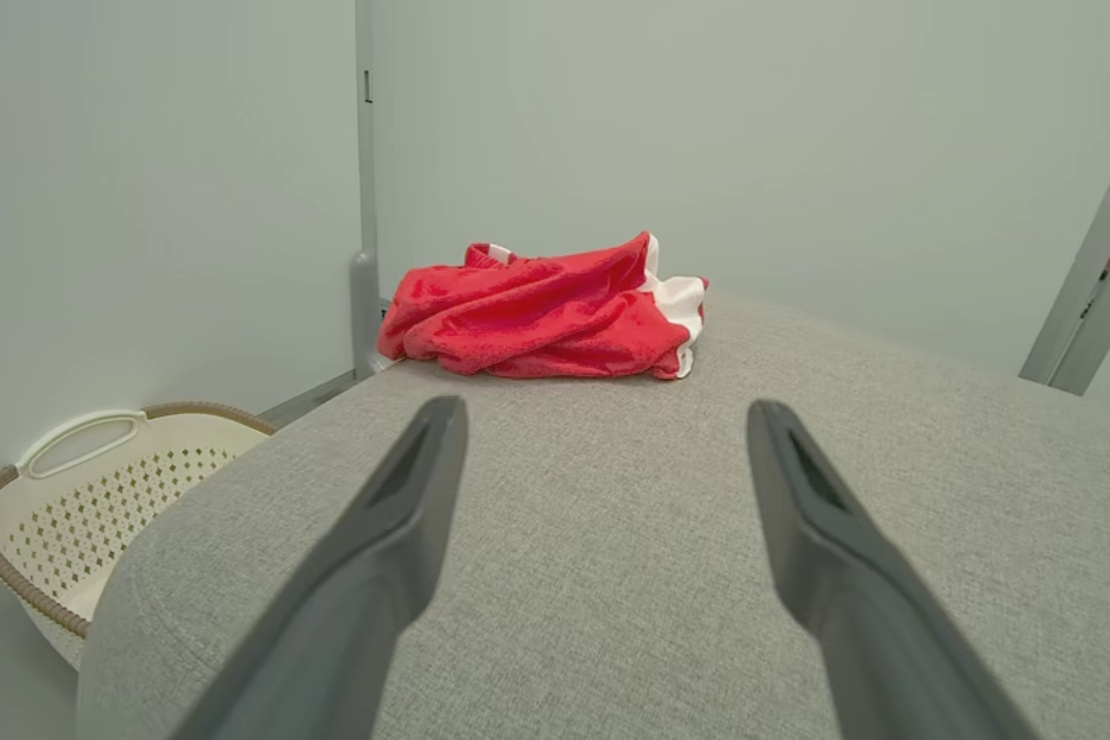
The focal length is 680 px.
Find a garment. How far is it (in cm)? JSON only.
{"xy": [575, 314], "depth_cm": 41.8}
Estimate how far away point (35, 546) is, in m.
0.630
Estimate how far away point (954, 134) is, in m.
0.749
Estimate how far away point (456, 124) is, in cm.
100.9
